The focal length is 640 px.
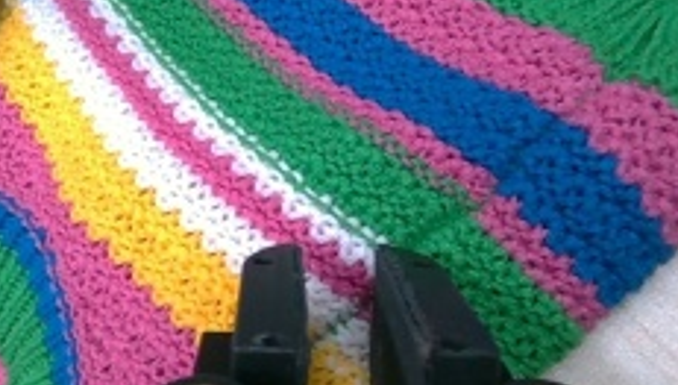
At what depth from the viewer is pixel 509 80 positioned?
0.098 meters

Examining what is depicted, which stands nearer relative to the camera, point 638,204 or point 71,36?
point 638,204

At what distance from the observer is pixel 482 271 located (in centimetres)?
9.0

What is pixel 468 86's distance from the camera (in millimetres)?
99

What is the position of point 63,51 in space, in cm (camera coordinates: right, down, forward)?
(-6.2, -3.1, 14.0)

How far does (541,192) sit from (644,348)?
0.036 meters

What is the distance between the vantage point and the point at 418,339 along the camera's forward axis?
71 mm

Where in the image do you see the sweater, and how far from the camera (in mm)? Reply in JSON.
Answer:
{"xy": [133, 177], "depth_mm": 107}

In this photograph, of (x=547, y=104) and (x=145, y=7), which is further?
(x=145, y=7)

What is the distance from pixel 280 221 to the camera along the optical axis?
9.7 cm

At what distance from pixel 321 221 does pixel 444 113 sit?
0.080ft

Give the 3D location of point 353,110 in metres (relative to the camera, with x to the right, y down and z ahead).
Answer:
(0.002, -0.012, 0.101)

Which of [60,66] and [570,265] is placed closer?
[570,265]

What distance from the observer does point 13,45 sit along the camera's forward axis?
144 mm

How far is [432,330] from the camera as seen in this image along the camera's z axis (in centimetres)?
7.1

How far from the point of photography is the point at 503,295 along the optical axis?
8.9 centimetres

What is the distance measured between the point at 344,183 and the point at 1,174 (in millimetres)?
82

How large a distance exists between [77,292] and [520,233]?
0.226 ft
